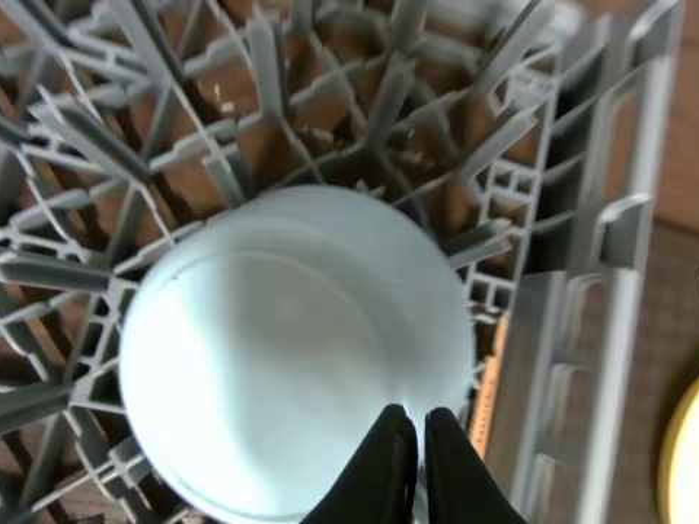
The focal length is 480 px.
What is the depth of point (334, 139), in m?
0.26
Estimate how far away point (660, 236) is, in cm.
30.5
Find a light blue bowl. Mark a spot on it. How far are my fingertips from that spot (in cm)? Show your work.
Where the fingertips would meet: at (414, 430), depth ≈ 9.5 cm
Light blue bowl: at (293, 350), depth ≈ 12.3 cm
Forward = object depth − fingertip depth = 12.3 − 9.5 = 2.8 cm
Right of the fingertips ≈ -3.2 cm
Down from the fingertips ≈ -1.1 cm
Distance = √(forward² + right² + down²) = √(2.8² + (-3.2)² + (-1.1)²) = 4.4 cm
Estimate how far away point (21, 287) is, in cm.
21.1
